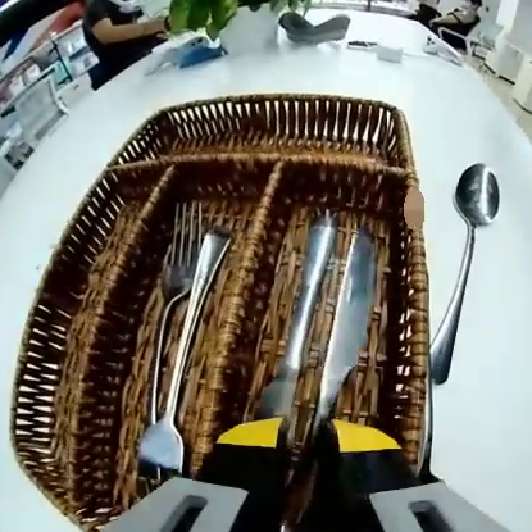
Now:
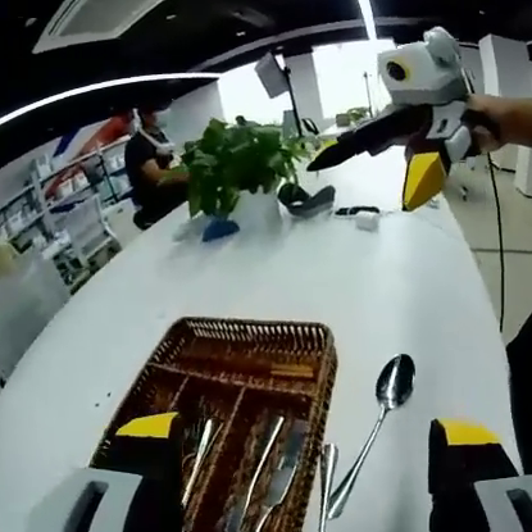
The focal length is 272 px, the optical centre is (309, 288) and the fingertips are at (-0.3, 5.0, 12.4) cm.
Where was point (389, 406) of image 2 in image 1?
[483, 220]
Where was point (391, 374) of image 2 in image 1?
[480, 181]
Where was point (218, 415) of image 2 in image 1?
[224, 226]
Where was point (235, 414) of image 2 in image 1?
[266, 201]
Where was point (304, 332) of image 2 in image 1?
[358, 111]
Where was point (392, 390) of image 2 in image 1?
[483, 201]
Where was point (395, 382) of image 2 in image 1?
[486, 192]
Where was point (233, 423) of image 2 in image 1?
[263, 219]
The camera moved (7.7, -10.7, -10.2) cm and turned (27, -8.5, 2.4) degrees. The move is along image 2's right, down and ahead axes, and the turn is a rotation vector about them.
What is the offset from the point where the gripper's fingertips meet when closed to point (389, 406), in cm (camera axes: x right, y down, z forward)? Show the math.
In image 1: (483, 220)
Lens distortion: too large to triangulate
Depth by eye ≈ 27.5 cm
Right of the camera ≈ 9.0 cm
Down from the camera ≈ 13.2 cm
Offset = (right, down, depth) − fingertips = (9.0, 13.2, 27.5) − (-0.3, 5.0, 12.4) = (9.3, 8.2, 15.1) cm
Between the fingers? no
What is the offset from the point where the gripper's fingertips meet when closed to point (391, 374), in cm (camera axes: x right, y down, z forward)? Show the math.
In image 1: (480, 181)
Lens distortion: too large to triangulate
Depth by eye ≈ 28.8 cm
Right of the camera ≈ 9.3 cm
Down from the camera ≈ 9.9 cm
Offset = (right, down, depth) − fingertips = (9.3, 9.9, 28.8) − (-0.3, 5.0, 12.4) = (9.6, 4.9, 16.4) cm
Between the fingers? no
